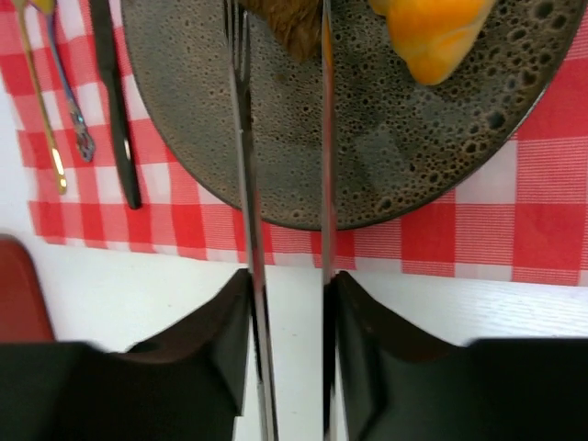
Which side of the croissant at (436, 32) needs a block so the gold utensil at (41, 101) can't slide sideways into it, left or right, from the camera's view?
left

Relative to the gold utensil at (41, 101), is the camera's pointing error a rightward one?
yes

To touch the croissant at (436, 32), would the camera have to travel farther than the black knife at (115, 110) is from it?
no

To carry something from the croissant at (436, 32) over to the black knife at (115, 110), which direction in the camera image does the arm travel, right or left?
left

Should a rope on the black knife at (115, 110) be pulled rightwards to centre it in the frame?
yes

